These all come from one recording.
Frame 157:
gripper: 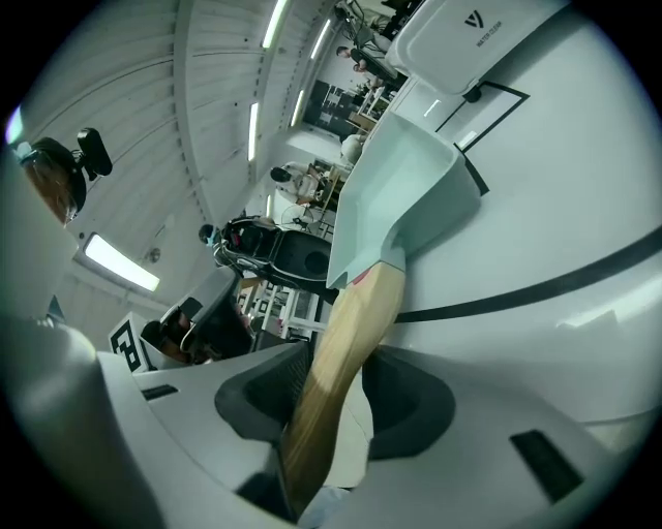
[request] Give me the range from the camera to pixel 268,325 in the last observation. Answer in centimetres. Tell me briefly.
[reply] It's about 276 cm away.
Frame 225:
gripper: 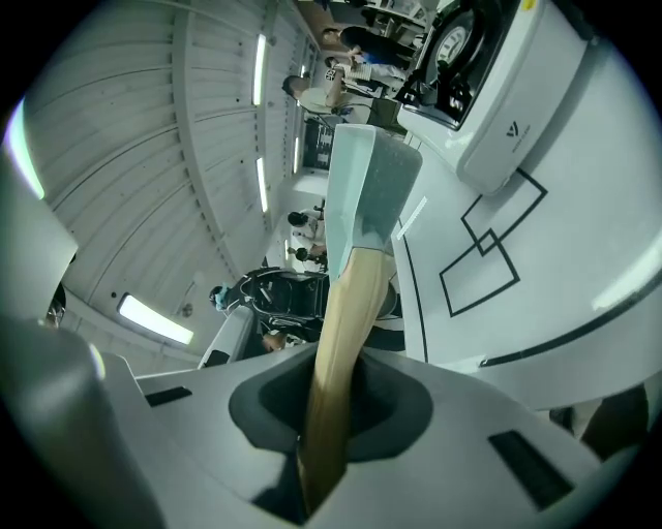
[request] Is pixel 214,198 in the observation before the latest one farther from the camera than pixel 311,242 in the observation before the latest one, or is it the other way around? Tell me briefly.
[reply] Pixel 214,198 in the observation before the latest one is the farther one.
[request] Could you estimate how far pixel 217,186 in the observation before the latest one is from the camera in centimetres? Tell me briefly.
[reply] I'd estimate 271 cm.
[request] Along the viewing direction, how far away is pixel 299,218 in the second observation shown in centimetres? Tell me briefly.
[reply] The camera is 216 cm from pixel 299,218 in the second observation shown.
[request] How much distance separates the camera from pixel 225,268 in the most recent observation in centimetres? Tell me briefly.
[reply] Around 301 cm.
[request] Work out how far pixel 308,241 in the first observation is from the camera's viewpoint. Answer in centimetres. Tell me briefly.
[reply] Looks like 109 cm.
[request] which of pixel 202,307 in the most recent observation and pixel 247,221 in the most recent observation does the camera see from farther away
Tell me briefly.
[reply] I'd go with pixel 247,221 in the most recent observation.
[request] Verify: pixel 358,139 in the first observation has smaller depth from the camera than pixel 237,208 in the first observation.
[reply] Yes
